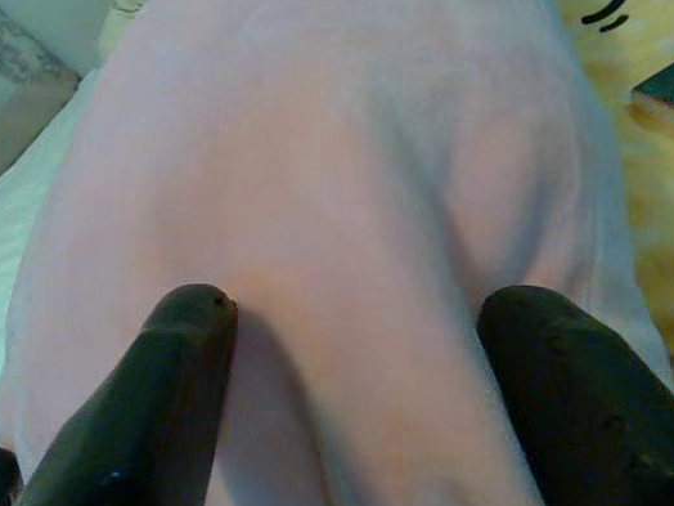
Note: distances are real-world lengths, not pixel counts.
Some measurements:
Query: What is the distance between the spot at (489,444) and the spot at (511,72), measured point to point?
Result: ~9.4 centimetres
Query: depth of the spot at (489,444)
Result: ~7.3 centimetres
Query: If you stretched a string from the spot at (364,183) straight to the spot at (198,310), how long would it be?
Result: ~4.3 centimetres
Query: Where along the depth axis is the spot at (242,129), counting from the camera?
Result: ~12.7 centimetres
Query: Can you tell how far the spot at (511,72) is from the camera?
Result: ~13.1 centimetres
